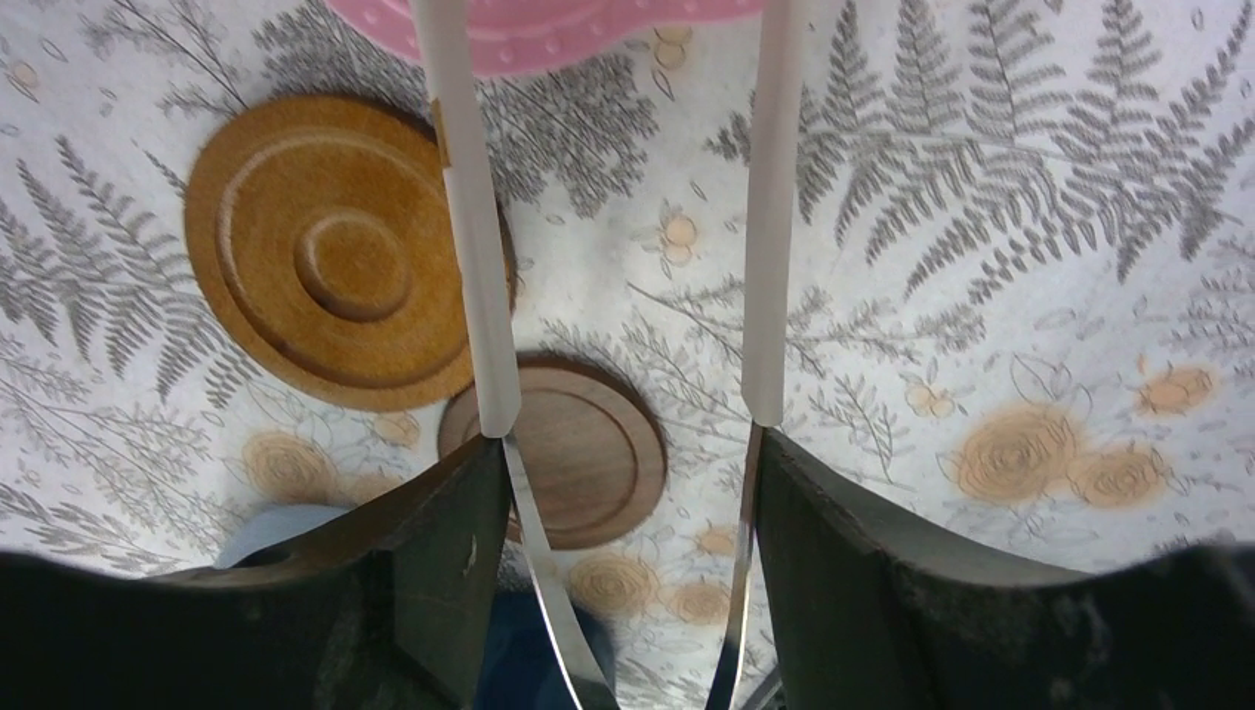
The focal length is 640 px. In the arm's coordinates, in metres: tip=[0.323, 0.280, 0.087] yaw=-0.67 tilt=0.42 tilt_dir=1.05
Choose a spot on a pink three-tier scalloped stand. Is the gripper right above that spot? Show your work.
Pink three-tier scalloped stand: pixel (533, 36)
Spot straight below the gripper: (648, 310)
Error right in the image ≈ -0.029 m
Error up in the image ≈ 0.085 m
Image right, in the arm's axes = (cos(yaw), sin(yaw)) = (cos(-0.67), sin(-0.67)) = (0.784, -0.621)
Image up, in the arm's axes = (-sin(yaw), cos(yaw)) = (0.621, 0.784)
Move = error right · image right + error up · image up = -0.029 · (0.784, -0.621) + 0.085 · (0.621, 0.784) = (0.030, 0.085) m
Goal = tip + move = (0.323, 0.280) + (0.030, 0.085) = (0.353, 0.365) m
Length of the move = √(0.030² + 0.085²) = 0.090 m
Lined up (within 0.02 m)? 0.090 ≥ 0.02, so no
